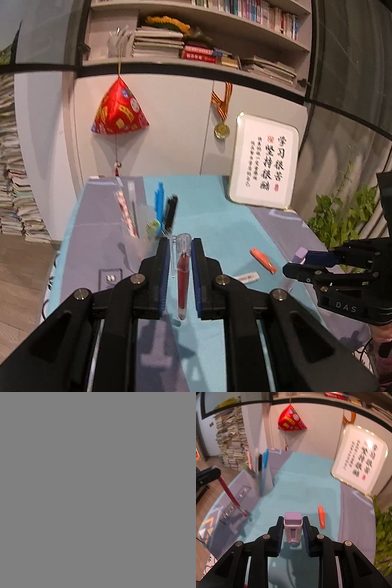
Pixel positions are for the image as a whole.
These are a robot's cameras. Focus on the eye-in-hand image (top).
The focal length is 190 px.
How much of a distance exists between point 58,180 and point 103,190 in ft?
1.12

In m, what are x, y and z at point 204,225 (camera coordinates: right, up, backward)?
(0.017, -0.063, -0.395)

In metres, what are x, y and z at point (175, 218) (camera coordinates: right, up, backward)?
(-0.044, -0.050, -0.397)

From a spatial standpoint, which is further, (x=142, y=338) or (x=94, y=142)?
(x=94, y=142)

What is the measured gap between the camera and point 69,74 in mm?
425

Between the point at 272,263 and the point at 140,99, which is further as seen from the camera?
the point at 140,99

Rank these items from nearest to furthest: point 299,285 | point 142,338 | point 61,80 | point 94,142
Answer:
point 142,338
point 299,285
point 61,80
point 94,142

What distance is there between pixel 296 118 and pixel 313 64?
32.9 centimetres

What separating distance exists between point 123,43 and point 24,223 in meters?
1.05

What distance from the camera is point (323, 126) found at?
74.7cm

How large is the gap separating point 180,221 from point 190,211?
0.145 feet

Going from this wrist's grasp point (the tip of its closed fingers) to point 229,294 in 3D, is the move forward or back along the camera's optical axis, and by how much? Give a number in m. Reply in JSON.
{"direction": "back", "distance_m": 0.060}

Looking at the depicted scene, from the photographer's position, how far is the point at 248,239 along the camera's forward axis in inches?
14.90

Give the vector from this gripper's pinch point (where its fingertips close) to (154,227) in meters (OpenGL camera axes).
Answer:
(-0.036, 0.001, -0.069)

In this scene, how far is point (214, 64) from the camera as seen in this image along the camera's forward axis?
22.60 inches

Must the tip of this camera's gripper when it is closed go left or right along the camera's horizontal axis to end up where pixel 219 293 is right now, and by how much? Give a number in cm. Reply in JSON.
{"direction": "right", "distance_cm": 2.0}

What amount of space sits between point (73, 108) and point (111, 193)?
39.6 centimetres

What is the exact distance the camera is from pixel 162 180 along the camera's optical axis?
20.67 inches

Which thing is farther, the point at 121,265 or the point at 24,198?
the point at 24,198

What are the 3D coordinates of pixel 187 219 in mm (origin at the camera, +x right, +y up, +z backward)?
(-17, -51, -404)

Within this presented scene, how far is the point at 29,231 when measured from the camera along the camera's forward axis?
29.22 inches

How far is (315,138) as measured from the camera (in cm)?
81.6

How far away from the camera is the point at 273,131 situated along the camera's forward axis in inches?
17.94

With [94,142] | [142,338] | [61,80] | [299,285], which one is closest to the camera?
[142,338]

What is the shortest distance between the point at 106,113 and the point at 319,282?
0.58 meters

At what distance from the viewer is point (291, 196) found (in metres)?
0.48

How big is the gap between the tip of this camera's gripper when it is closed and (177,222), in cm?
26.2
